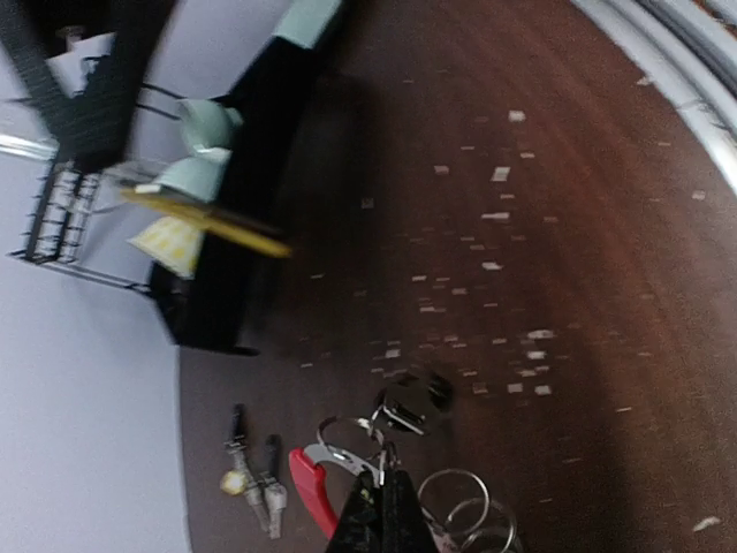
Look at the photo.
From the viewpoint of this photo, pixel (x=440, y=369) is 0.188 m away.
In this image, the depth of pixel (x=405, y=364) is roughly 0.205 m.
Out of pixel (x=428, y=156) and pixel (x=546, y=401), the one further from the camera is pixel (x=428, y=156).
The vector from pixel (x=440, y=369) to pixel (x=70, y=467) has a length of 0.585 m.
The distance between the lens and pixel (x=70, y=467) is 0.409 m.
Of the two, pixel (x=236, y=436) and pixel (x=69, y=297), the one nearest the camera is pixel (x=236, y=436).
